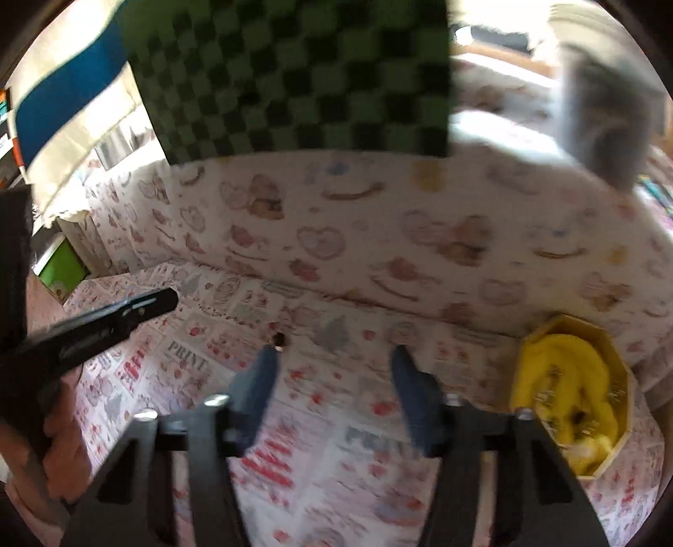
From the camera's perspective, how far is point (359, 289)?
0.206 meters

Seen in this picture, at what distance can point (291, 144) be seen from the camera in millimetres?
104

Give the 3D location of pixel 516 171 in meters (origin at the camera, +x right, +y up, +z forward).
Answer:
(0.085, 0.053, 0.090)

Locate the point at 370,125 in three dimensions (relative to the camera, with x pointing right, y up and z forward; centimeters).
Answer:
(1.4, 6.1, 8.5)

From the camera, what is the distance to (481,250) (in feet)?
0.432

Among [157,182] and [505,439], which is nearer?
[505,439]

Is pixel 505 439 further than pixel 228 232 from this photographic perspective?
No

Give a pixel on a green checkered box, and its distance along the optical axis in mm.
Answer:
(295, 76), 75 mm

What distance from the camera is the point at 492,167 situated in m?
0.095

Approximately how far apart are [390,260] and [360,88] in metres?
0.113

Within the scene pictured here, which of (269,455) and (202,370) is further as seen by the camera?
(202,370)

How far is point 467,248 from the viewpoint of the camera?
135mm

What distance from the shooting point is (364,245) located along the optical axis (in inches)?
6.58

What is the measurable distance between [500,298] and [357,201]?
0.116 metres

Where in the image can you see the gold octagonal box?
(627, 379)

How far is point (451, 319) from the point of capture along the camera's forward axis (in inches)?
7.45

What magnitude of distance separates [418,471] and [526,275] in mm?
139

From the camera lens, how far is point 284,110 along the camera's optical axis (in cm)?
8.9

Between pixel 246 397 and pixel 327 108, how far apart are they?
4.43 inches
